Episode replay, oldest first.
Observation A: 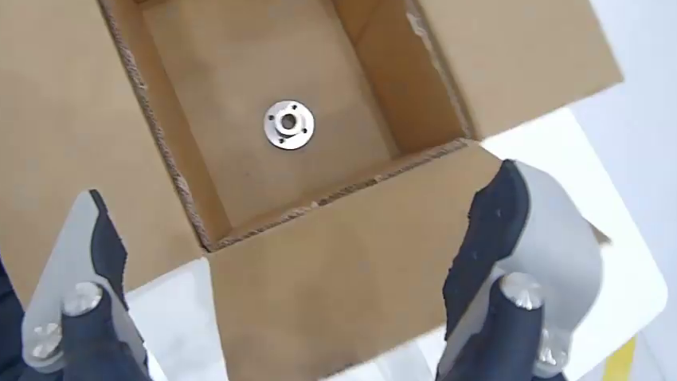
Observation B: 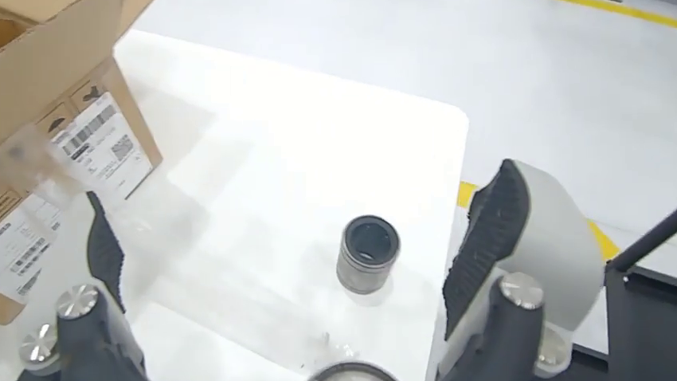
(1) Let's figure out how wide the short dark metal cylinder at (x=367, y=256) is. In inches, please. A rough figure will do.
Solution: About 2 inches.
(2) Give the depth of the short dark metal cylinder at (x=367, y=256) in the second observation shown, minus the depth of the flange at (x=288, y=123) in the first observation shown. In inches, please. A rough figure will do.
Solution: -4 inches.
